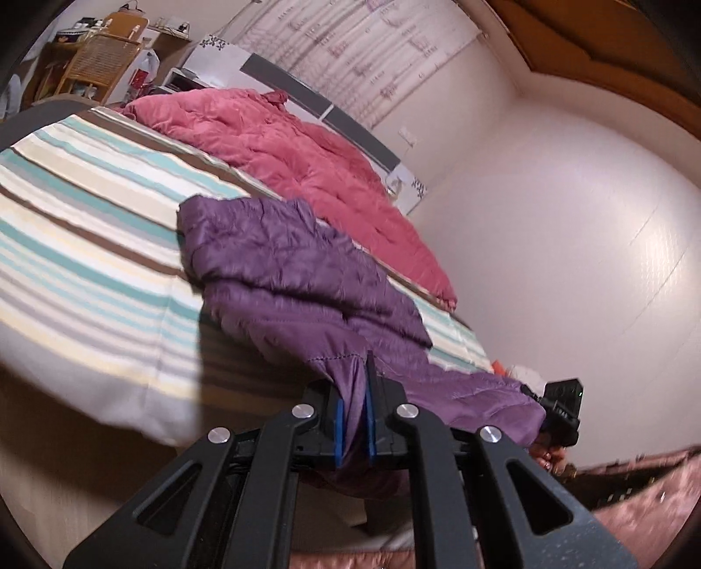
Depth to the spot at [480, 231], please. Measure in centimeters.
212.9 centimeters, roughly.

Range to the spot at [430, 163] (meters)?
The depth is 2.681 meters.

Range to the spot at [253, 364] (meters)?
Roughly 0.248 meters from the viewpoint.

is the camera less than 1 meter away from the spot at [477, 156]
No

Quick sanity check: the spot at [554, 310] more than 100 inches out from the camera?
No

